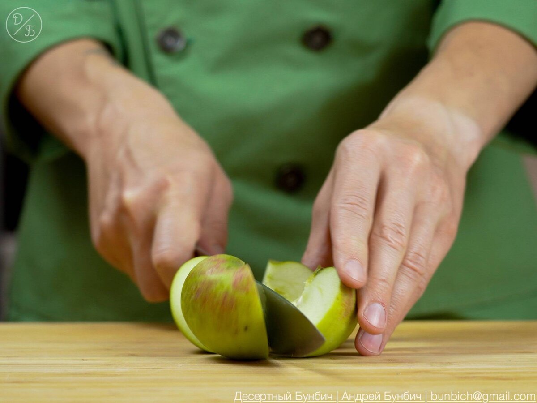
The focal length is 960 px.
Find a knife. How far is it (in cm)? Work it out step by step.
Position in the image: (287, 325)
Edge pixels: (255, 281), (308, 353)
Apparent span = √((308 − 255)² + (353 − 281)²) = 89 px
True span ≈ 5.8 cm
Depth = focal length × true span / apparent span = 960 × 5.8 / 89 = 62.6 cm
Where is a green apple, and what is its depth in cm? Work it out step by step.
Position in the image: (225, 308)
Edge pixels: (202, 260), (249, 359)
Apparent span = √((249 − 202)² + (359 − 260)²) = 110 px
True span ≈ 7.0 cm
Depth = focal length × true span / apparent span = 960 × 7.0 / 110 = 61.1 cm
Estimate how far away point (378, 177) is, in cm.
70.0
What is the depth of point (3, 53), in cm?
90.2
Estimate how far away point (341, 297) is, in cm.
63.5
